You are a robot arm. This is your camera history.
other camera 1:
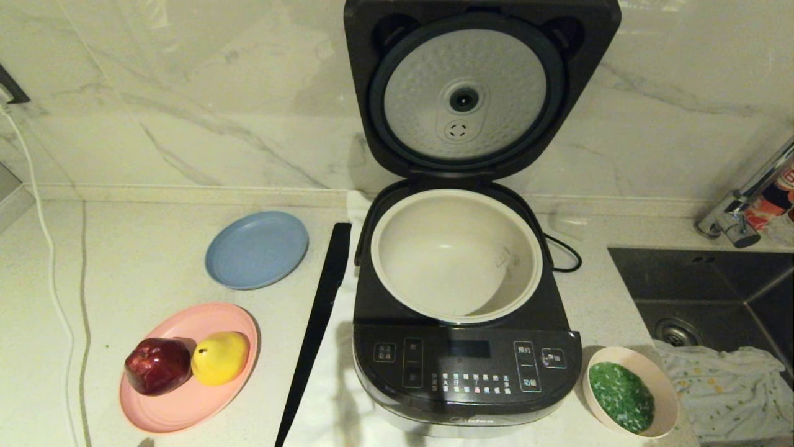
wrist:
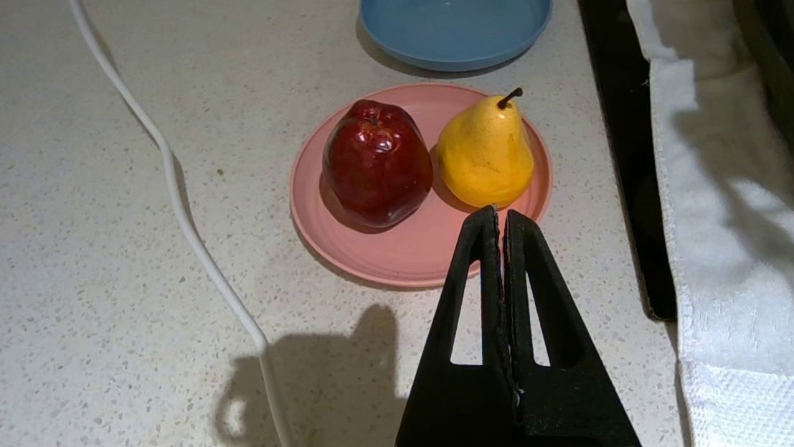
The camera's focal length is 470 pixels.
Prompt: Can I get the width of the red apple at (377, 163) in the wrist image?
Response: 72 mm

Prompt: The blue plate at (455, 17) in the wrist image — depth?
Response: 508 mm

